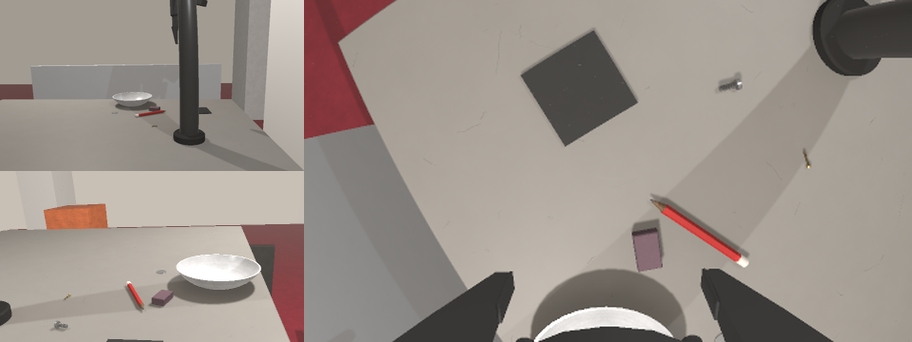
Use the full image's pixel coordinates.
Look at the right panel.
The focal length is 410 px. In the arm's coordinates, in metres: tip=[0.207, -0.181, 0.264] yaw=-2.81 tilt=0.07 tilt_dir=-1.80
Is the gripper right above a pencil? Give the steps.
Pencil: pixel (701, 233)
Where the gripper would land: (595, 162)
Offset right in the picture ≈ 0.108 m
Offset up in the picture ≈ -0.074 m
Picture right, in the arm's axes = (cos(yaw), sin(yaw)) = (cos(-2.81), sin(-2.81)) = (-0.946, -0.326)
Picture up, in the arm's axes = (-sin(yaw), cos(yaw)) = (0.326, -0.946)
Move = offset right × picture right + offset up × picture up = 0.108 × (-0.946, -0.326) + (-0.074) × (0.326, -0.946) = (-0.126, 0.035) m
New position = tip + move = (0.207, -0.181) + (-0.126, 0.035) = (0.081, -0.146) m
Distance to move = √((-0.126)² + 0.035²) = 0.131 m
Lined up (within 0.02 m)? 0.131 ≥ 0.02, so no
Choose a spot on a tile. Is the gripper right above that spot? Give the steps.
Tile: pixel (580, 88)
Where the gripper would land: (595, 162)
Offset right in the picture ≈ -0.013 m
Offset up in the picture ≈ 0.072 m
Picture right, in the arm's axes = (cos(yaw), sin(yaw)) = (cos(-2.81), sin(-2.81)) = (-0.946, -0.326)
Picture up, in the arm's axes = (-sin(yaw), cos(yaw)) = (0.326, -0.946)
Move = offset right × picture right + offset up × picture up = -0.013 × (-0.946, -0.326) + 0.072 × (0.326, -0.946) = (0.036, -0.064) m
New position = tip + move = (0.207, -0.181) + (0.036, -0.064) = (0.243, -0.245) m
Distance to move = √(0.036² + (-0.064)²) = 0.073 m
Lined up (within 0.02 m)? 0.073 ≥ 0.02, so no
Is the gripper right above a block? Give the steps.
Block: pixel (647, 249)
Where the gripper would land: (595, 162)
Offset right in the picture ≈ 0.051 m
Offset up in the picture ≈ -0.088 m
Picture right, in the arm's axes = (cos(yaw), sin(yaw)) = (cos(-2.81), sin(-2.81)) = (-0.946, -0.326)
Picture up, in the arm's axes = (-sin(yaw), cos(yaw)) = (0.326, -0.946)
Move = offset right × picture right + offset up × picture up = 0.051 × (-0.946, -0.326) + (-0.088) × (0.326, -0.946) = (-0.077, 0.067) m
New position = tip + move = (0.207, -0.181) + (-0.077, 0.067) = (0.130, -0.114) m
Distance to move = √((-0.077)² + 0.067²) = 0.102 m
Lined up (within 0.02 m)? 0.102 ≥ 0.02, so no
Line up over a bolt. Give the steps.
Bolt: pixel (733, 85)
Where the gripper would land: (595, 162)
Offset right in the picture ≈ 0.136 m
Offset up in the picture ≈ 0.076 m
Picture right, in the arm's axes = (cos(yaw), sin(yaw)) = (cos(-2.81), sin(-2.81)) = (-0.946, -0.326)
Picture up, in the arm's axes = (-sin(yaw), cos(yaw)) = (0.326, -0.946)
Move = offset right × picture right + offset up × picture up = 0.136 × (-0.946, -0.326) + 0.076 × (0.326, -0.946) = (-0.104, -0.116) m
New position = tip + move = (0.207, -0.181) + (-0.104, -0.116) = (0.103, -0.297) m
Distance to move = √((-0.104)² + (-0.116)²) = 0.156 m
Lined up before the move (within 0.02 m)? 0.156 ≥ 0.02, so no
